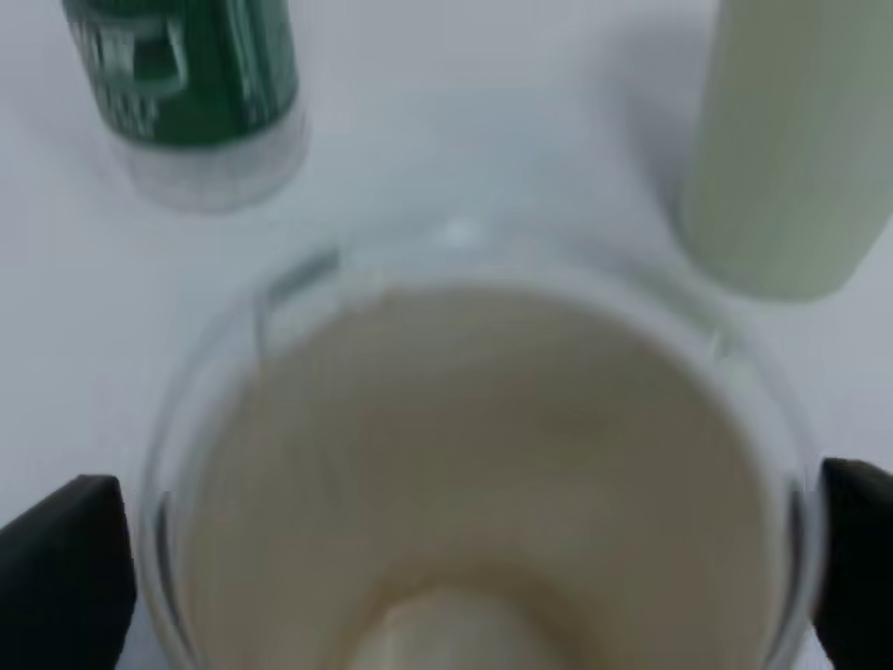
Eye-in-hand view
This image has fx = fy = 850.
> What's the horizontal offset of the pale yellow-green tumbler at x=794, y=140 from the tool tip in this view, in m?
Right 0.082 metres.
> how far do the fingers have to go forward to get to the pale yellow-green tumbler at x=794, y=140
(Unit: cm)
10.3 centimetres.
